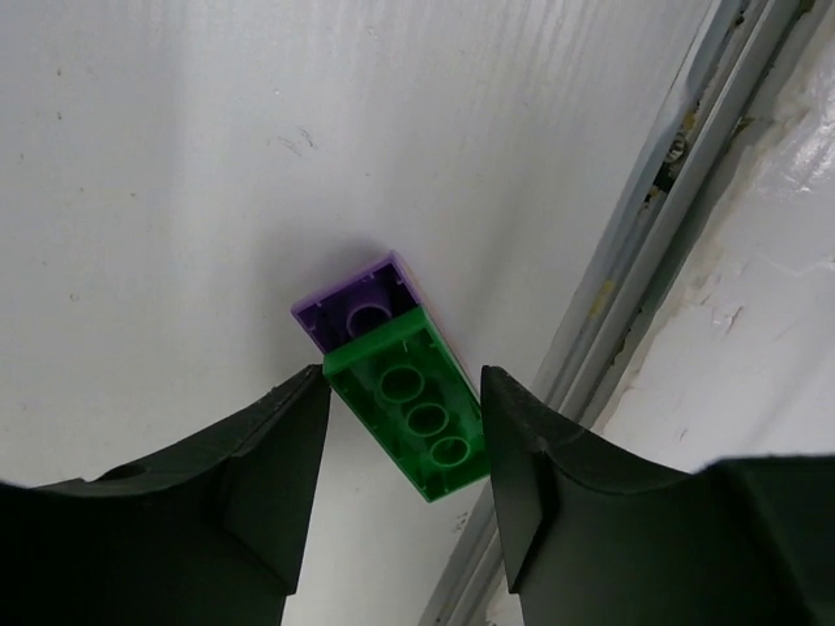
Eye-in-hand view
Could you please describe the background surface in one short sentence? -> It is a white, slightly marked surface with a long grey rail running along one side.
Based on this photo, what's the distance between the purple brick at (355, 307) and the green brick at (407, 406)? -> 3.3 cm or so.
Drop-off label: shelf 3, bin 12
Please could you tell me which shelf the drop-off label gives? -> shelf 3
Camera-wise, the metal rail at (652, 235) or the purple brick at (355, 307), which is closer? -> The purple brick is closer to the camera.
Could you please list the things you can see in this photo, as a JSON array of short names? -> ["green brick", "purple brick", "black gripper fingers", "grey rail", "white surface"]
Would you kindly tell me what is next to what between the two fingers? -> green brick next to purple brick
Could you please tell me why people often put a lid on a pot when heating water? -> A lid keeps the heat in, so the water boils sooner.
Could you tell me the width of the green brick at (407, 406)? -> Around 3.1 cm, I'd say.
